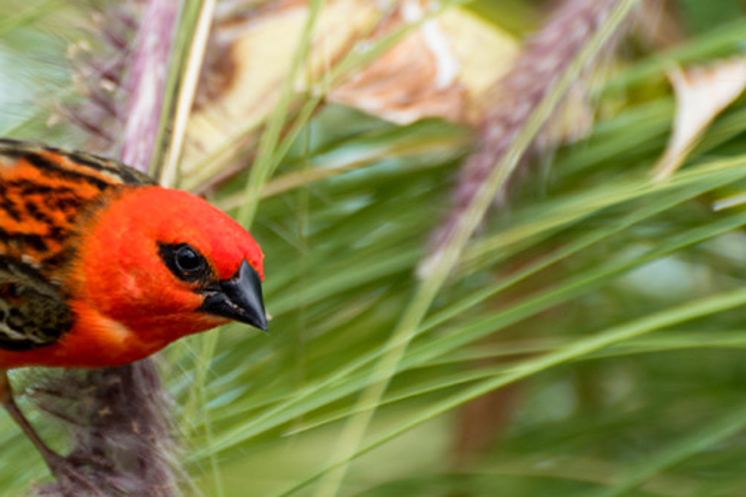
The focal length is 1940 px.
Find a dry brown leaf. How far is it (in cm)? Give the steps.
Position in the image: (339, 28)
Opposite edges: (203, 76), (514, 40)
Span in the image = sqrt((514 - 203)**2 + (76 - 40)**2) = 313 px
Actual span ~ 5.7 cm
Depth = focal length * actual span / span in the image = 1940 * 5.7 / 313 = 35.3 cm
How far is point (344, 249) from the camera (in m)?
0.362
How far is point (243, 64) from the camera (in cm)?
35.2
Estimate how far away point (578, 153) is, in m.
0.348
